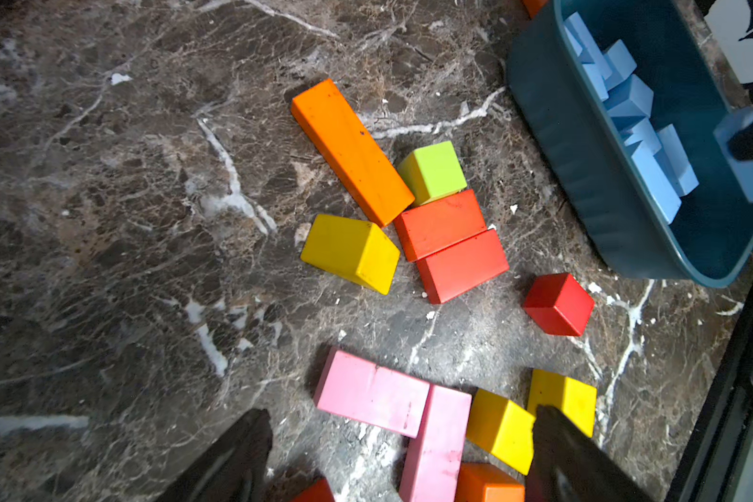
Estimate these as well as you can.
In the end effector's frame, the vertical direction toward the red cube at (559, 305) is down.
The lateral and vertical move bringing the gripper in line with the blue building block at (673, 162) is 24.1 cm right and 1.8 cm up.
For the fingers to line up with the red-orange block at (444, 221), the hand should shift 3.1 cm right.
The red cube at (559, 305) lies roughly 16.1 cm from the fingertips.
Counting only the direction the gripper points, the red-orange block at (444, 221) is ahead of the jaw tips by 12.9 cm.
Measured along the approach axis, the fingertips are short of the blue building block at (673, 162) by 21.4 cm.
